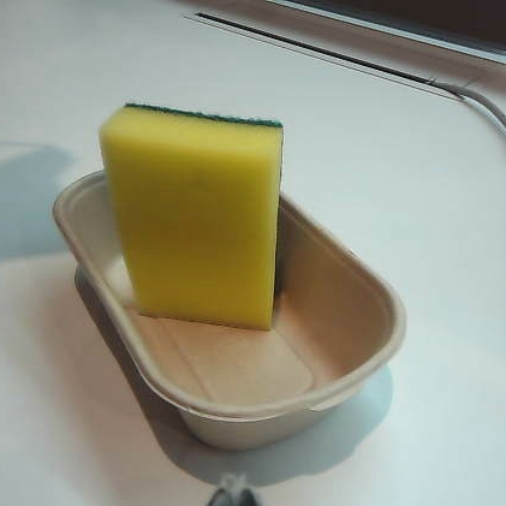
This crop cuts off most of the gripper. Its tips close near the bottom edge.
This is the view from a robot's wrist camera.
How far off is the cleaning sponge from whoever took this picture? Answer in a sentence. The depth at the cleaning sponge is 21.7 centimeters.
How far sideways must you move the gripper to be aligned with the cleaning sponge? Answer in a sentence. The off-center distance of the cleaning sponge from the gripper centerline is 2.9 centimeters left.
